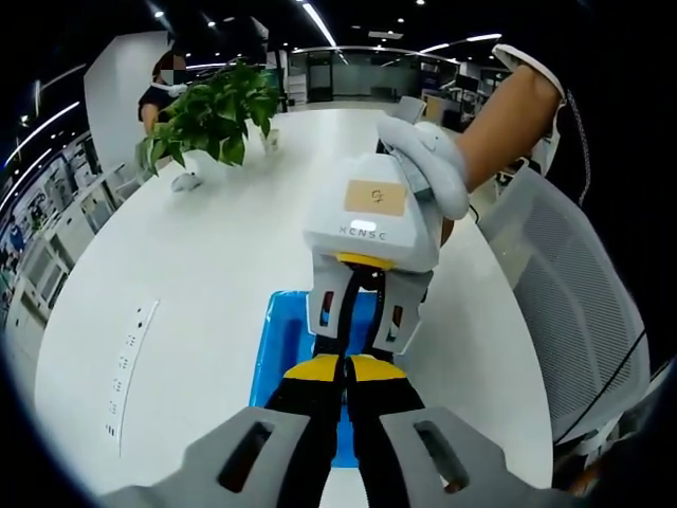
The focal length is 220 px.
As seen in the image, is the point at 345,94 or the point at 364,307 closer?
the point at 364,307

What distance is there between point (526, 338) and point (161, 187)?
3.495 feet

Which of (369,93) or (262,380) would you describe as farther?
(369,93)

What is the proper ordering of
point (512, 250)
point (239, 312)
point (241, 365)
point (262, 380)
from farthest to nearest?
point (512, 250), point (239, 312), point (241, 365), point (262, 380)

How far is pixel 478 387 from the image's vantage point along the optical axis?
18.4 cm

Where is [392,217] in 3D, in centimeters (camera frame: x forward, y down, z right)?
(8.6, -1.5, 2.0)

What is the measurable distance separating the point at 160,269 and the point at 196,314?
159 millimetres

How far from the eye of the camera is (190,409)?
165 millimetres

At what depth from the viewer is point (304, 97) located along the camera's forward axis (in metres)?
5.247

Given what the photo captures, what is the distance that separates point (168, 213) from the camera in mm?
457

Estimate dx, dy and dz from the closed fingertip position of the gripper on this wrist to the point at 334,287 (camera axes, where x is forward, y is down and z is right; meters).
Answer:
(0.041, -0.036, -0.009)

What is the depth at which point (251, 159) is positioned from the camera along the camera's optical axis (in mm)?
660

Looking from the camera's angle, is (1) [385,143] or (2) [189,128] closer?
(1) [385,143]

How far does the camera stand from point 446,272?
0.308 metres

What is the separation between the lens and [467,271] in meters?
0.307

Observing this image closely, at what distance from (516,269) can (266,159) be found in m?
0.739

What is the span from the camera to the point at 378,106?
444.7 centimetres

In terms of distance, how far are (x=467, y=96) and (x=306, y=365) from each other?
18.969 feet

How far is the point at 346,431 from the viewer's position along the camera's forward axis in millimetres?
165

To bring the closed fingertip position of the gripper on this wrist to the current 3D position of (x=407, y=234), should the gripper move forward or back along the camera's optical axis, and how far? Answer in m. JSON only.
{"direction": "back", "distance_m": 0.031}

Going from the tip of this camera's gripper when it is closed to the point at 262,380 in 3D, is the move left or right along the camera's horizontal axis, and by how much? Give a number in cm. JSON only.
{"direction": "left", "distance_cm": 7.4}

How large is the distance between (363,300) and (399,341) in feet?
0.286

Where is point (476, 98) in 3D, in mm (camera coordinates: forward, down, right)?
(3505, -3605, 3101)

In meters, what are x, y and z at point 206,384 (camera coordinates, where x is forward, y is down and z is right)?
(0.191, 0.150, -0.157)

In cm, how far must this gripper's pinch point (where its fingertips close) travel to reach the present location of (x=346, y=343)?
4.3

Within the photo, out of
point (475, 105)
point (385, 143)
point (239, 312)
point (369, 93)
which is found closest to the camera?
point (385, 143)

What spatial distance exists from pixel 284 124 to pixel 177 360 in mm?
1216
